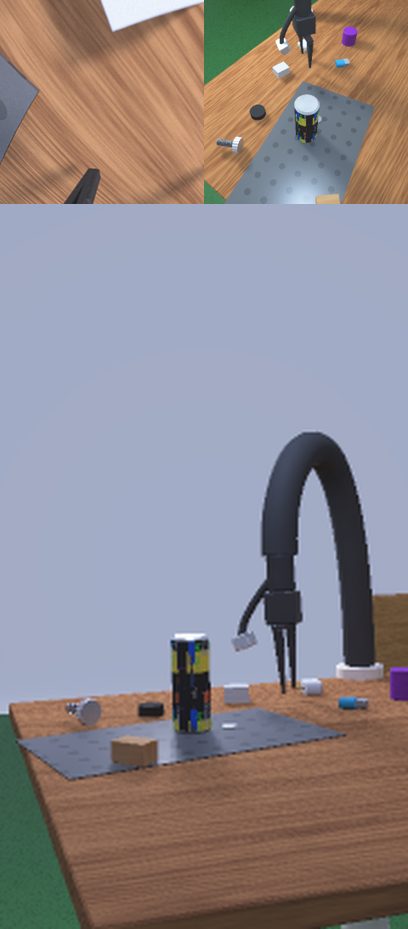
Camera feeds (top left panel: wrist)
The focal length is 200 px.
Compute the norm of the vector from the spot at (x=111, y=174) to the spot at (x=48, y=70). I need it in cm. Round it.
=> 7 cm
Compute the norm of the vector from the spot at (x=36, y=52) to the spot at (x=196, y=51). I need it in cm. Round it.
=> 7 cm
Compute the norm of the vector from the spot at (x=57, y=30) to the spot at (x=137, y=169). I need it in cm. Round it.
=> 8 cm
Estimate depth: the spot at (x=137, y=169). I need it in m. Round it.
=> 0.11 m
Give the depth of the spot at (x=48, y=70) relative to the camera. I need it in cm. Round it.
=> 10 cm
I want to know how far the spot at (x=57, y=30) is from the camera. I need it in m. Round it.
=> 0.09 m
